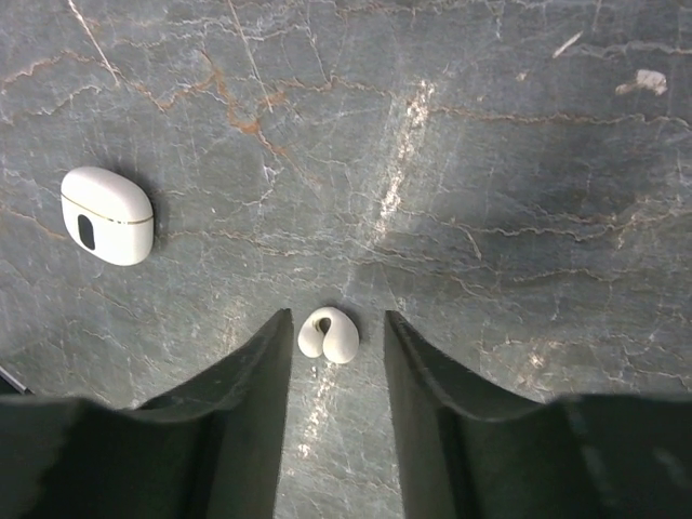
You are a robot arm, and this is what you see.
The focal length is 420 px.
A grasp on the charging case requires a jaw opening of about 1.9 inches.
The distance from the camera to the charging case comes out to 7.8 inches.
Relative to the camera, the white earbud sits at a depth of 6.7 inches.
